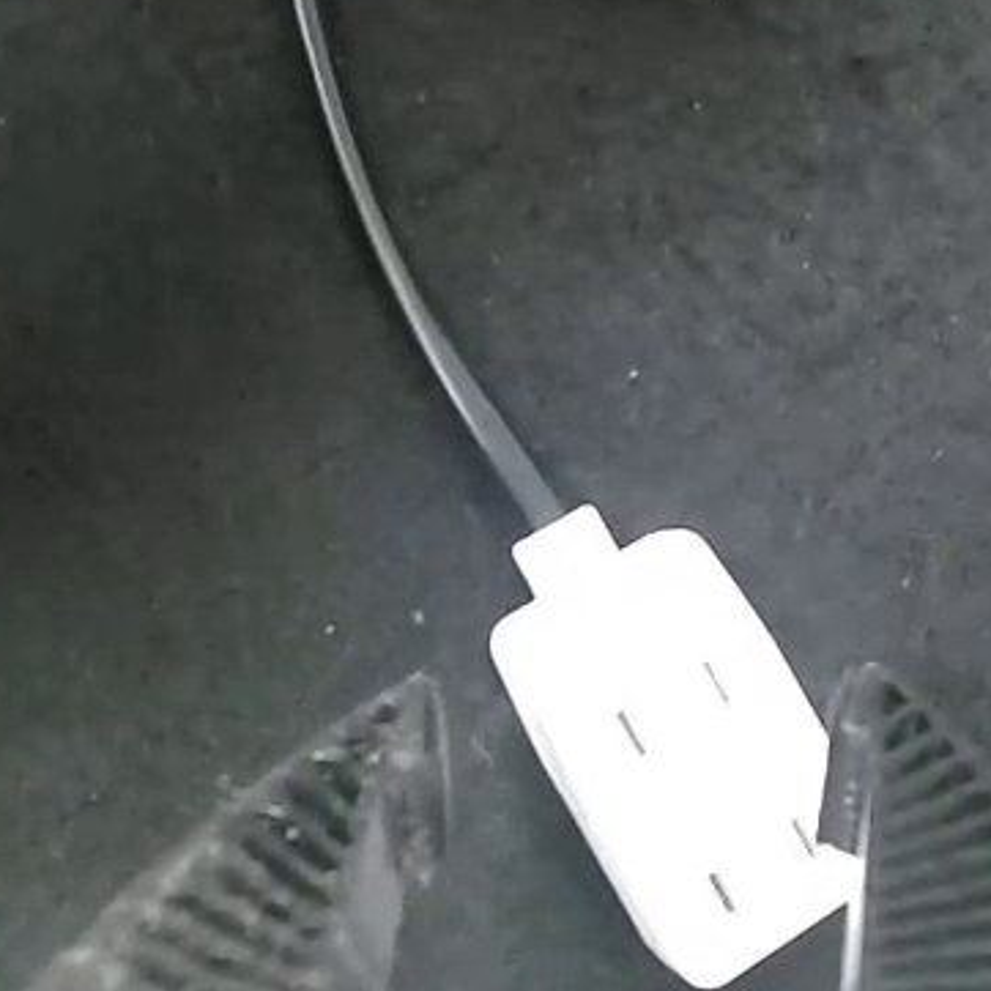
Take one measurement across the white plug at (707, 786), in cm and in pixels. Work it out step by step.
Physical size ≈ 5.6 cm
Endpoints: (556, 521), (793, 937)
Size in pixels = √((793 − 556)² + (937 − 521)²) = 479 px
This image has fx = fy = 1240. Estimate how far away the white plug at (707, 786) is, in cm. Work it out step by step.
Distance = focal length × physical size ÷ size in pixels = 1240 × 5.6 ÷ 479 = 14.5 cm
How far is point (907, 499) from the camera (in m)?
0.169
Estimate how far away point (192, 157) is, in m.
0.153
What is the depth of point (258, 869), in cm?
10.0
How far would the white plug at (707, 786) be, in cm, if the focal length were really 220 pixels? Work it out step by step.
Distance = focal length × physical size ÷ size in pixels = 220 × 5.6 ÷ 479 = 2.6 cm
